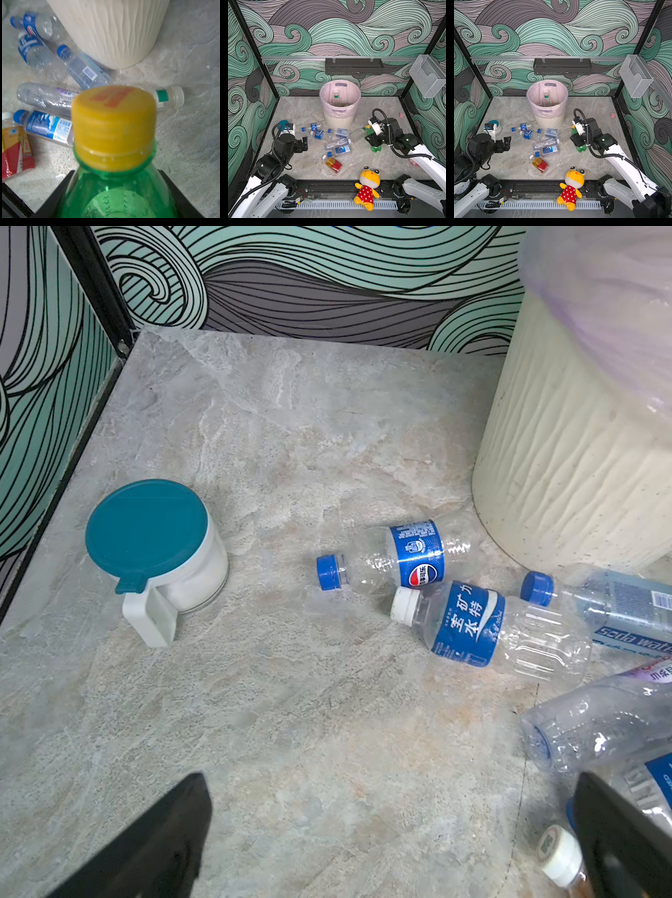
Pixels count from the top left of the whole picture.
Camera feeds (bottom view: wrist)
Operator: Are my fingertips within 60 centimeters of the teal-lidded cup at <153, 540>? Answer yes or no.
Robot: yes
